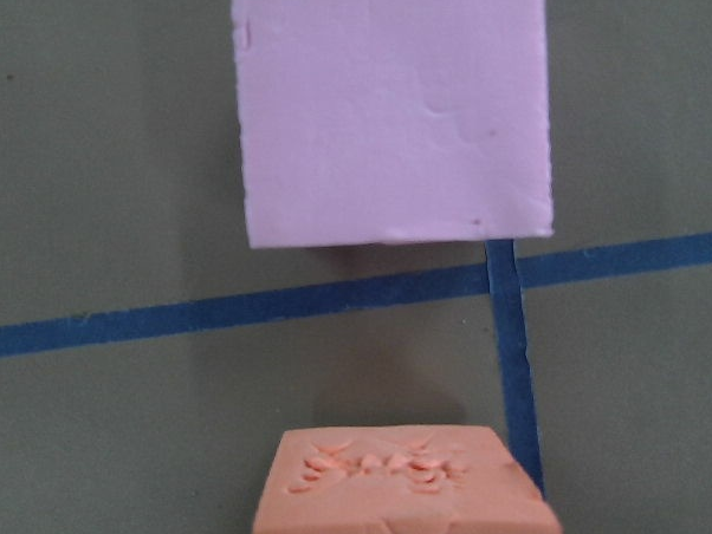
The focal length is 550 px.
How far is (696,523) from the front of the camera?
17.7cm

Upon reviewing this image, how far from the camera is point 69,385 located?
0.578 feet

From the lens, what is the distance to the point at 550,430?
17.6cm

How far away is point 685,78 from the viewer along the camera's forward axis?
167mm

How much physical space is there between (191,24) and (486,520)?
0.158m

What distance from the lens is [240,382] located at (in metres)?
0.175

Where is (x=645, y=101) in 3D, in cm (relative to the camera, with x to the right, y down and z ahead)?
(8.9, -5.1, 16.8)

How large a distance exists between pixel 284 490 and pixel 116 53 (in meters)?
0.137

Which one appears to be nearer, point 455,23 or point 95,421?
point 455,23

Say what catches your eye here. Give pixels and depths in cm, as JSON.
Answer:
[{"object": "pink block", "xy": [393, 109], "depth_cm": 11.1}, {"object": "orange block", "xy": [405, 497], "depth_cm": 12.2}]

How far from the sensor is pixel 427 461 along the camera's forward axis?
138mm

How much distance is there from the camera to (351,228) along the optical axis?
113mm

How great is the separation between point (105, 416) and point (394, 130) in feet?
0.437

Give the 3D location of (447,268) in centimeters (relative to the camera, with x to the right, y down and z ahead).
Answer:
(2.9, 0.1, 17.2)

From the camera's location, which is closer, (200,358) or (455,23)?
(455,23)

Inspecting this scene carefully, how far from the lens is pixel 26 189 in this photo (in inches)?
6.77

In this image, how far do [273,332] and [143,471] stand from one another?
6.2 centimetres
